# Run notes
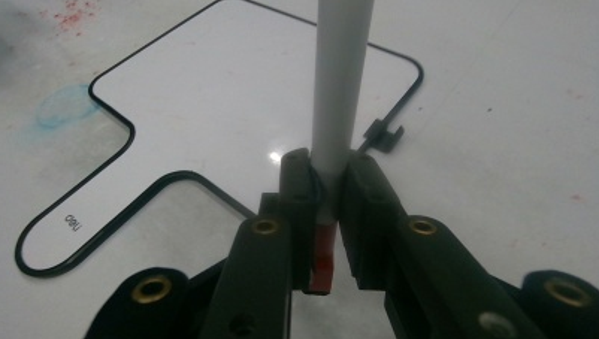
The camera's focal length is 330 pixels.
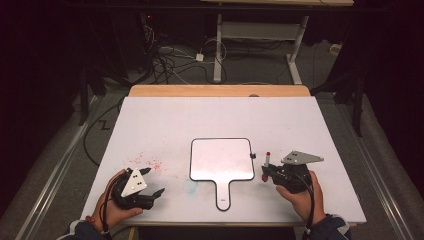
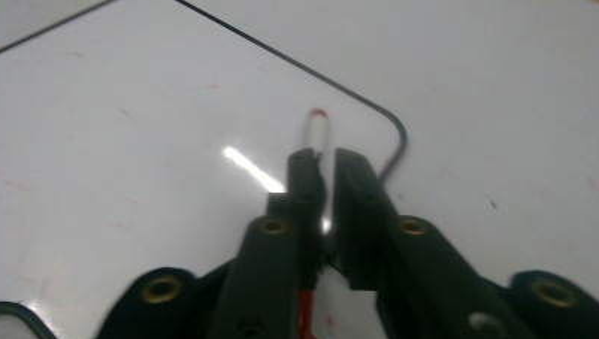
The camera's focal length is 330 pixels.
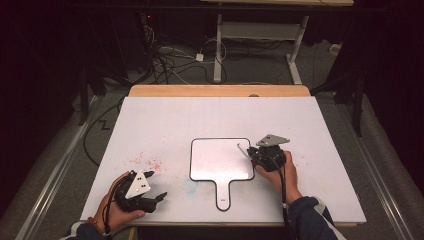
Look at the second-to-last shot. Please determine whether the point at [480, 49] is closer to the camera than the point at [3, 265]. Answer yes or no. No
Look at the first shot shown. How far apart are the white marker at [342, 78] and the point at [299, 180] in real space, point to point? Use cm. 2.8cm
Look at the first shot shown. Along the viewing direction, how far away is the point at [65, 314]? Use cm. 15.3cm
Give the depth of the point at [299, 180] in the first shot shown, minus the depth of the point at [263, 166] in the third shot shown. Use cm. -5.9cm
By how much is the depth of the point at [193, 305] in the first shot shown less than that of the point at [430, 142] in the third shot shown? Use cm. 10.1cm
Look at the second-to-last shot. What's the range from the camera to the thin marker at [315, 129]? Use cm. 15.8cm
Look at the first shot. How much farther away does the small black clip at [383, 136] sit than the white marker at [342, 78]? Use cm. 12.1cm
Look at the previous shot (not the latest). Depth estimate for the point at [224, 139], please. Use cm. 15.2cm
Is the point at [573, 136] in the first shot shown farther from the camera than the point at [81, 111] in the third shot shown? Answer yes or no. Yes
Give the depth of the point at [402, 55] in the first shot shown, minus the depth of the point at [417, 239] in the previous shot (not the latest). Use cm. 16.7cm
